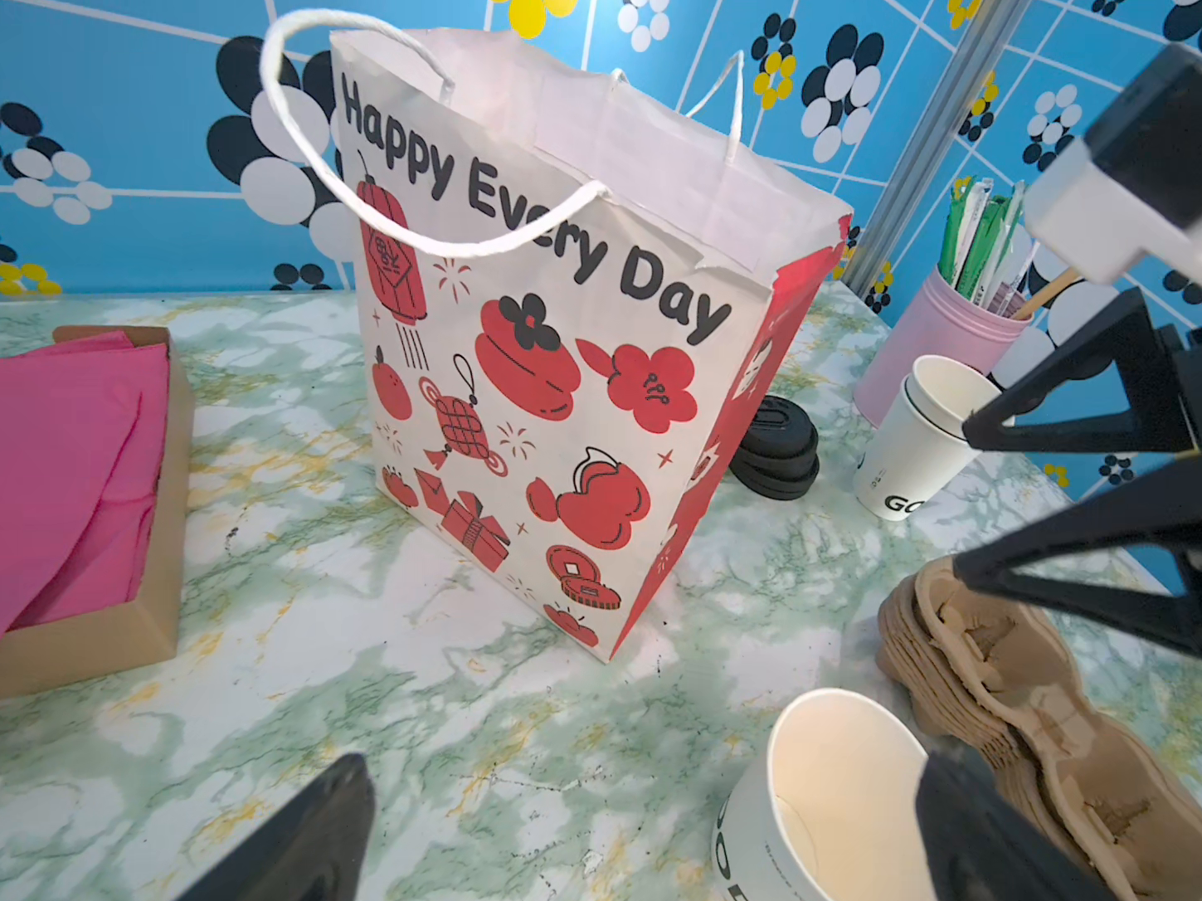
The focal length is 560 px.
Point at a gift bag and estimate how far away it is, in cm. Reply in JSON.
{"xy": [543, 387], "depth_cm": 25.4}
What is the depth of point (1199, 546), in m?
0.150
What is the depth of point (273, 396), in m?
0.439
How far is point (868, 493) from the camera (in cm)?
52.4
